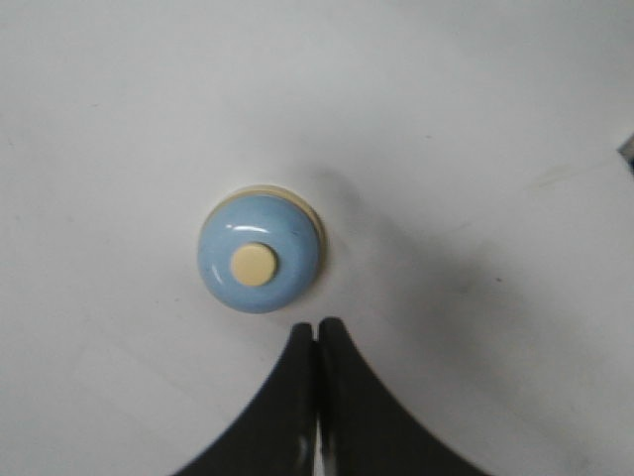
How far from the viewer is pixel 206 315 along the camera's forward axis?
0.258 m

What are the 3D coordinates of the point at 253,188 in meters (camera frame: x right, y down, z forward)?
(-0.030, -0.019, 0.243)

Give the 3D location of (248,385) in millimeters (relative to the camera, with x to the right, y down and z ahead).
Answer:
(-36, 86, 265)

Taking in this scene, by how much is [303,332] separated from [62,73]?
0.658ft

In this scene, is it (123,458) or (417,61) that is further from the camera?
(123,458)

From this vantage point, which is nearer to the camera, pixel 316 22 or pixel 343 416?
pixel 343 416

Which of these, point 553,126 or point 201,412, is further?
point 201,412

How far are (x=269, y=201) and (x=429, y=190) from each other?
3.25 inches

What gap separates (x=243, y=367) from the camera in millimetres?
263

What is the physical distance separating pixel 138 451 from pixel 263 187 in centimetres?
16.3

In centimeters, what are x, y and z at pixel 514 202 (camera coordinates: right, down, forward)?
(10.2, -1.2, 24.9)

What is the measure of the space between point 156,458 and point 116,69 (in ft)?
0.679

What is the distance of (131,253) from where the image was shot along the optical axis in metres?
0.251

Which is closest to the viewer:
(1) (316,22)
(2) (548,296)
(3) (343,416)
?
(3) (343,416)

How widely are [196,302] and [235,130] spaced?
9.2cm

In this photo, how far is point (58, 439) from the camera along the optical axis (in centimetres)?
26.9

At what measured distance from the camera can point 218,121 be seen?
0.792 feet

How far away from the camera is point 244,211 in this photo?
219mm

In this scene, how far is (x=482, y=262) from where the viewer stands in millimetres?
254

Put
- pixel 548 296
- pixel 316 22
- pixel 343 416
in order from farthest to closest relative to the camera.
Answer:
pixel 548 296
pixel 316 22
pixel 343 416

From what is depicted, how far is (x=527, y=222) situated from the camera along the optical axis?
0.250 m

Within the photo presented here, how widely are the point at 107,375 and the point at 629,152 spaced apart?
290 millimetres

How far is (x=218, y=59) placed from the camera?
0.775 feet
